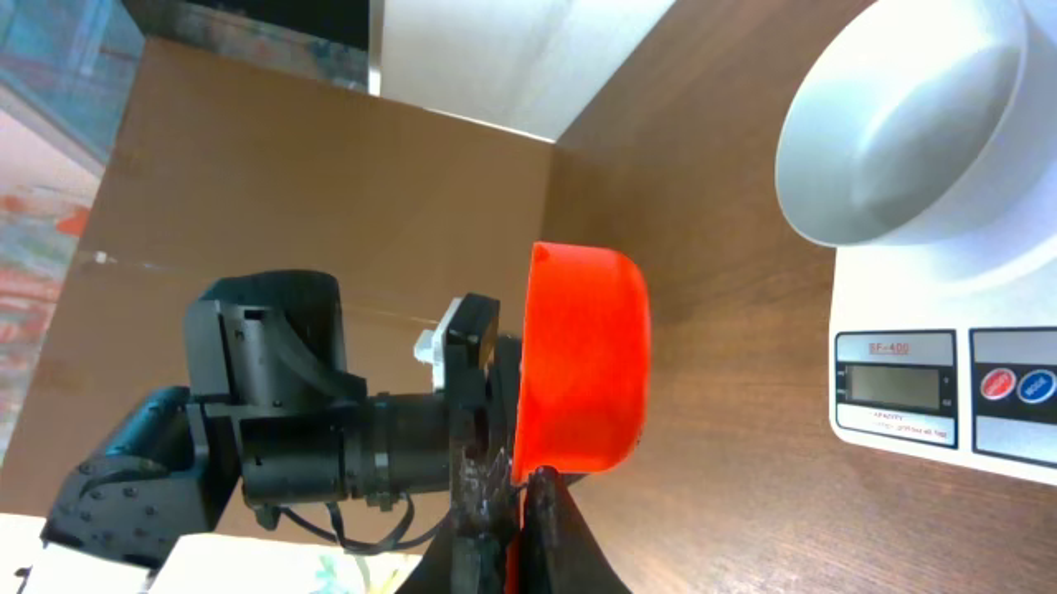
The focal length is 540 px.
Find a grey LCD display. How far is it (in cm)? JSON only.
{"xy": [904, 386], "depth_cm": 27.2}
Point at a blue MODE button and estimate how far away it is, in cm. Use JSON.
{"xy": [1029, 388], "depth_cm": 22.1}
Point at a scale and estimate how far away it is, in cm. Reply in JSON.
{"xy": [945, 302], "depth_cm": 25.5}
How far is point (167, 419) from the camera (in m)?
0.28
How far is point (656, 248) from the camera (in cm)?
59.6
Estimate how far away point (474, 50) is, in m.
0.85
